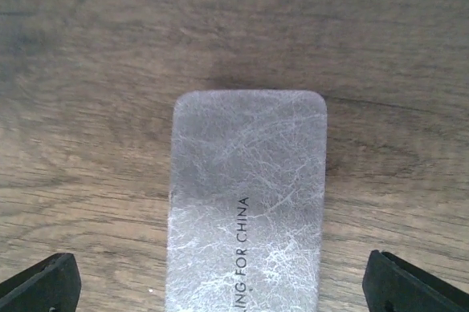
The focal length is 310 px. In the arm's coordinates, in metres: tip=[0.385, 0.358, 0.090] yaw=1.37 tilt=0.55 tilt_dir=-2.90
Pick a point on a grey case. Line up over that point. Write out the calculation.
Grey case: at (248, 148)
Spot straight below the gripper: (243, 246)
Offset right in the image ≈ 0.003 m
Offset up in the image ≈ 0.040 m
Image right, in the arm's axes = (cos(yaw), sin(yaw)) = (cos(1.37), sin(1.37)) = (0.199, 0.980)
Image up, in the arm's axes = (-sin(yaw), cos(yaw)) = (-0.980, 0.199)
Move = offset right · image right + offset up · image up = 0.003 · (0.199, 0.980) + 0.040 · (-0.980, 0.199) = (-0.039, 0.011) m
Target = tip + move = (0.385, 0.358) + (-0.039, 0.011) = (0.346, 0.369) m
Length of the move = √((-0.039)² + 0.011²) = 0.041 m
Lined up before moving (within 0.02 m)? 0.041 ≥ 0.02, so no
